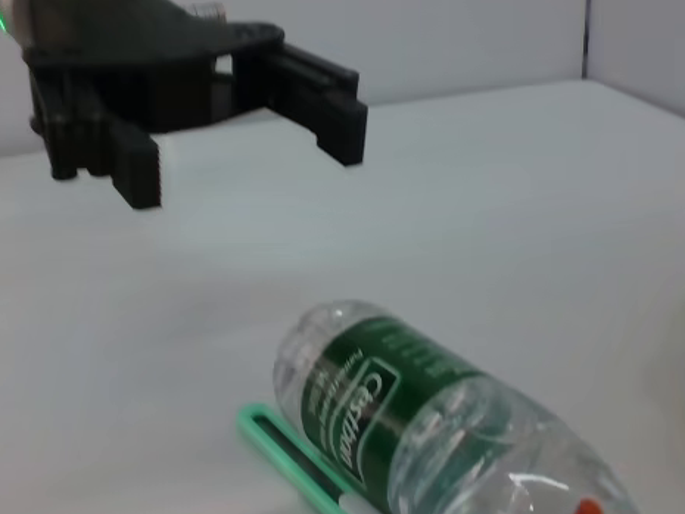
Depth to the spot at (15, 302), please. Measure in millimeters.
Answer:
It's about 501 mm away.
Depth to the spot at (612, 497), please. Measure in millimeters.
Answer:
It's about 268 mm away.
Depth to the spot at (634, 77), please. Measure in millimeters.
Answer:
It's about 790 mm away.
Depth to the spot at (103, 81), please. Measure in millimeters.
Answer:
It's about 294 mm away.
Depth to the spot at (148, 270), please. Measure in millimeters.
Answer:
It's about 531 mm away.
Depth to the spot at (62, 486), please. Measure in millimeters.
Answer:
It's about 354 mm away.
